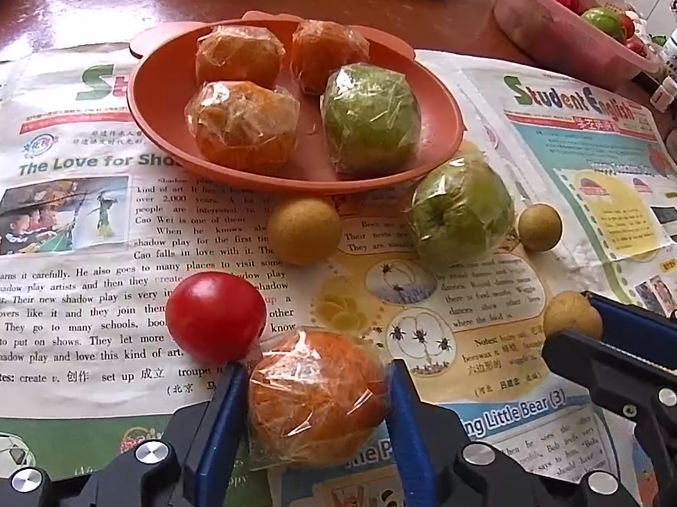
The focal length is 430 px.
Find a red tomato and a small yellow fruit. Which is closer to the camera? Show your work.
Red tomato: at (215, 312), depth: about 11.8 cm
Small yellow fruit: at (303, 228), depth: about 14.3 cm
Comparison: 11.8 < 14.3
Closer to the camera: red tomato
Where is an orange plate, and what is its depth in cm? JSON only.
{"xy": [161, 87], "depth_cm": 17.5}
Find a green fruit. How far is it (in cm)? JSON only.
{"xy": [603, 19], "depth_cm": 28.4}
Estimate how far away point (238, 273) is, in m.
0.153
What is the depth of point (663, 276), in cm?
21.6
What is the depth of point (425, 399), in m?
0.142
